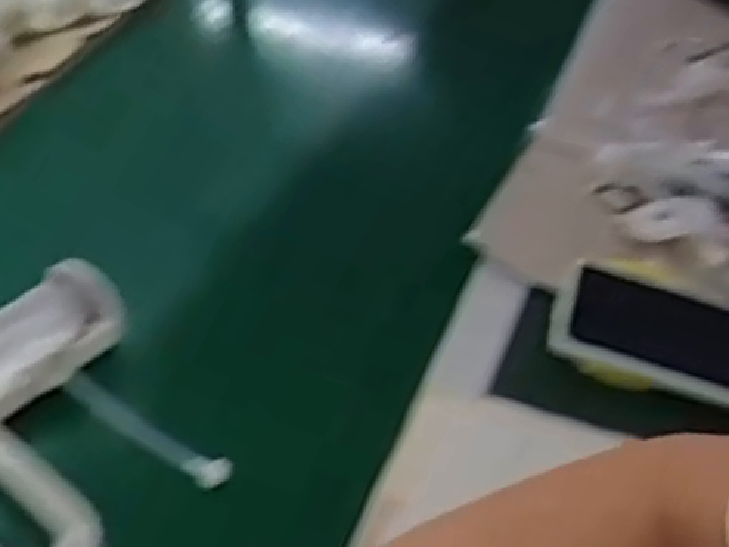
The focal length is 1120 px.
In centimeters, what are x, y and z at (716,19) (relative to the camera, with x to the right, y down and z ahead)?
(30.4, -21.9, 97.7)

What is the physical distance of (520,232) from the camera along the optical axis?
0.76 metres

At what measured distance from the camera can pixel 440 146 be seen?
1.75 m

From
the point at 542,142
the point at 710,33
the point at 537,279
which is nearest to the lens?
the point at 537,279

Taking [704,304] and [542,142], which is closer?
[704,304]

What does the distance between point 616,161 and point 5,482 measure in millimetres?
456

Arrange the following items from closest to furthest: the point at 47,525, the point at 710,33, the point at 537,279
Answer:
the point at 47,525 < the point at 537,279 < the point at 710,33

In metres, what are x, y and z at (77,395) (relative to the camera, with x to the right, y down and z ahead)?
(-0.168, 0.072, 0.657)

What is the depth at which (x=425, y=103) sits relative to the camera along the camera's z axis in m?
1.65

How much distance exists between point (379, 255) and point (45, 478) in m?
1.37

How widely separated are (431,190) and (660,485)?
1414 millimetres

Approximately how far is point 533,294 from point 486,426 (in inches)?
4.83

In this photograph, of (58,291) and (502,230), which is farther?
(502,230)

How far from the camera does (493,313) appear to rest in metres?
0.72

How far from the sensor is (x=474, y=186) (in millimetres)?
1822

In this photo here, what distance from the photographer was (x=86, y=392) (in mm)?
657

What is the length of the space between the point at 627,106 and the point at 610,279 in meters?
0.23

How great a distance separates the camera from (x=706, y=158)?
0.77 m

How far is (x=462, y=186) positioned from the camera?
183.3cm

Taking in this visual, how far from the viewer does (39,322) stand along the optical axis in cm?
68.0

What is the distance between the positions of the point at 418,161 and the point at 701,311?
111.2 centimetres

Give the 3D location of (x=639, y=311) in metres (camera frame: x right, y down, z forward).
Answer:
(0.169, 0.024, 0.687)
